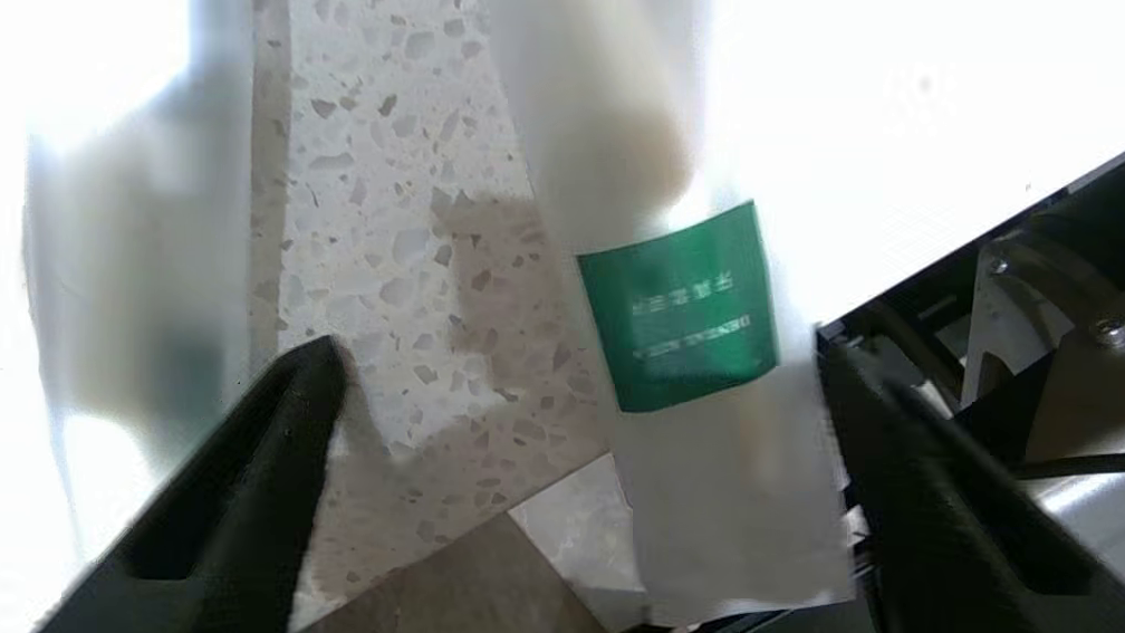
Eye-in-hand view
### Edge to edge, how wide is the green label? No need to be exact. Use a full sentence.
The green label has a width of 28 mm.

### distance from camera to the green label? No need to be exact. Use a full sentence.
Seen from the camera, the green label lies at a depth of 112 mm.

